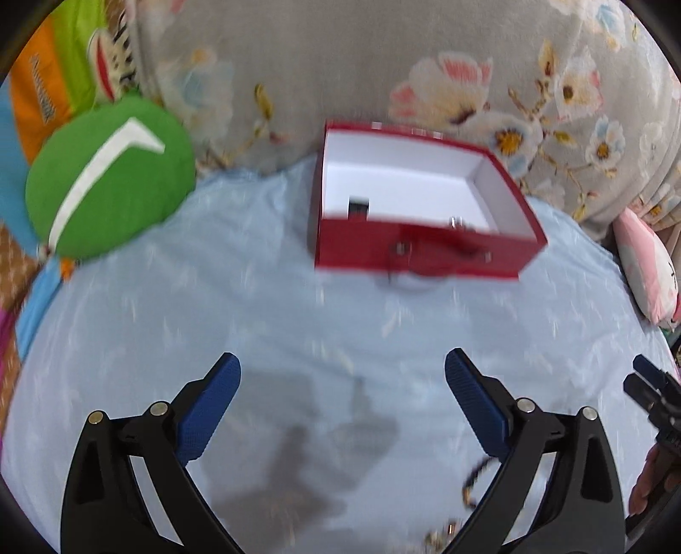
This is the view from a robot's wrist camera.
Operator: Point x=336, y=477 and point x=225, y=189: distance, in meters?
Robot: 0.444 m
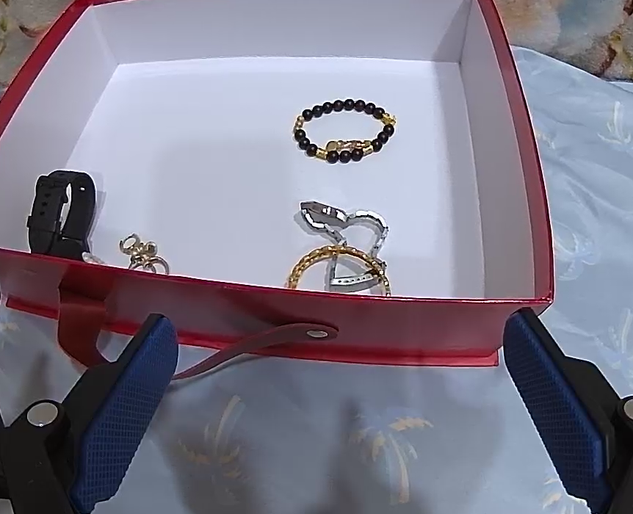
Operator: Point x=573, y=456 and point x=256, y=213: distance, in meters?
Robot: 0.248 m
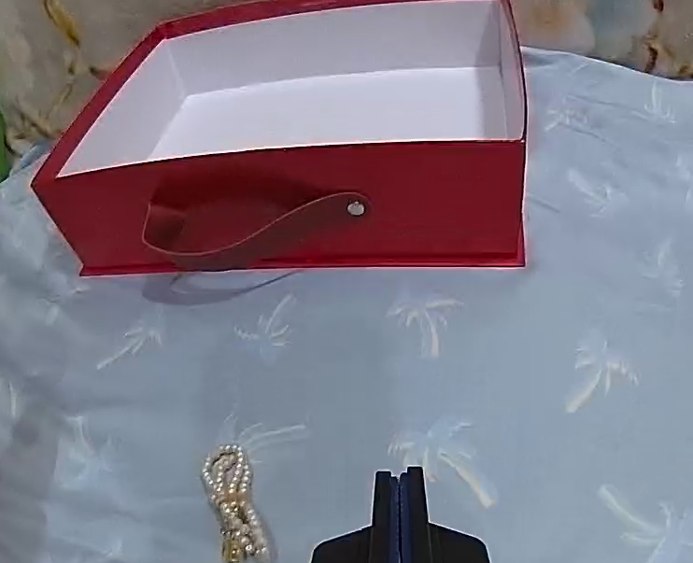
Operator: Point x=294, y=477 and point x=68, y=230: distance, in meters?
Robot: 0.260 m
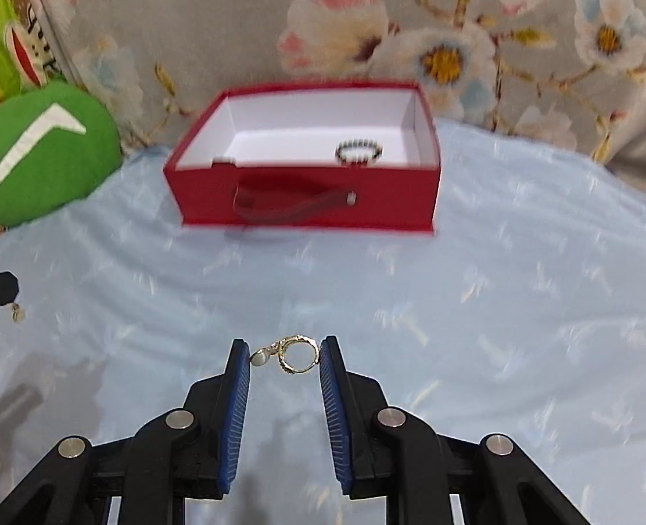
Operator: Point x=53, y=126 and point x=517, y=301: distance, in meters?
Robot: 0.799 m
